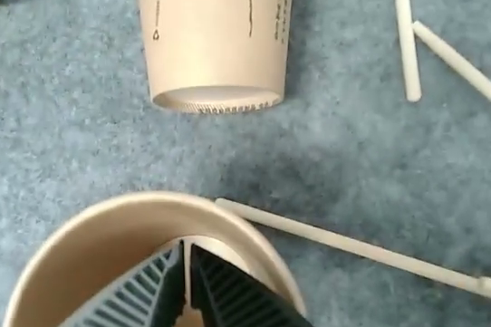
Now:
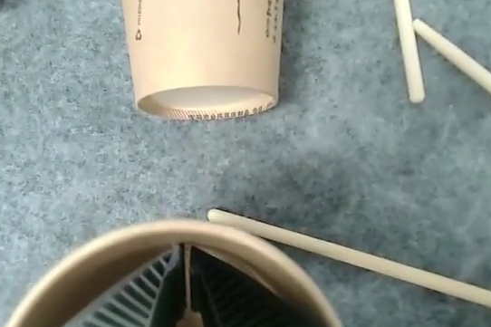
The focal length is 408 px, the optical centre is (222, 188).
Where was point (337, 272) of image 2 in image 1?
[334, 258]
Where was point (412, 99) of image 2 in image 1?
[409, 98]
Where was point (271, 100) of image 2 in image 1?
[277, 97]
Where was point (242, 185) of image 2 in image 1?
[247, 175]
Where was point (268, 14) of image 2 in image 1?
[277, 17]
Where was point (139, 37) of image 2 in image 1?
[156, 37]
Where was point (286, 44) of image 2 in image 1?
[292, 42]
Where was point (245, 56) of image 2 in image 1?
[255, 58]
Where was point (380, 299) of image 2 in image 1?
[374, 283]
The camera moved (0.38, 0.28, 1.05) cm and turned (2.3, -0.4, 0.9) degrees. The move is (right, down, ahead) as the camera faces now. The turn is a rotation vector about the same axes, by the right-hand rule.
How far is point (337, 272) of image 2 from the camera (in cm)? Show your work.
Same point in image 1: (334, 258)
Lens distortion: small
Without the rotation = (334, 258) rotated by (-2.3, 0.4, -0.9) degrees = (339, 273)
Shift in x = 339 - 337 = 2 px, too small to triangulate
Estimated depth ≈ 15.1 cm
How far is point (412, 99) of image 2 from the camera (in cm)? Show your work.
Same point in image 1: (409, 98)
Lens distortion: small
Without the rotation = (409, 98) rotated by (-2.3, 0.4, -0.9) degrees = (410, 112)
Shift in y = 112 - 99 = 13 px
Pixels from centre = 112 - 188 = -76 px
Depth = (focal length · move down - pixels from centre · move ahead) / shift = (408 · 0.28 - (-76) · 1.05) / 13 = (114.24 - (-79.8)) / 13 = 194.04 / 13 = 14.9 cm
